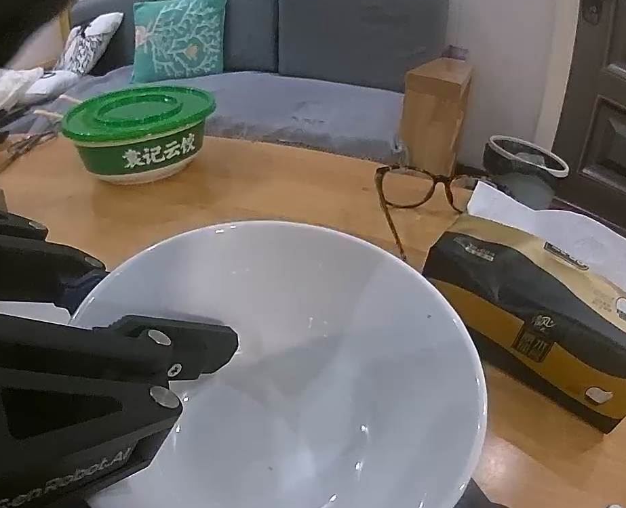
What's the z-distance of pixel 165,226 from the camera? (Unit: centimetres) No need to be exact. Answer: 35
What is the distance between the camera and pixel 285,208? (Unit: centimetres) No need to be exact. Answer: 39
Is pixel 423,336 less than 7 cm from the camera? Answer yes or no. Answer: No
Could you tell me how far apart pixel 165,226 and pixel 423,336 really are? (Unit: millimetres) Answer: 281
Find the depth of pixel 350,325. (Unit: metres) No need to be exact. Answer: 0.15
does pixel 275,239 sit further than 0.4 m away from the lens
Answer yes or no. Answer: No
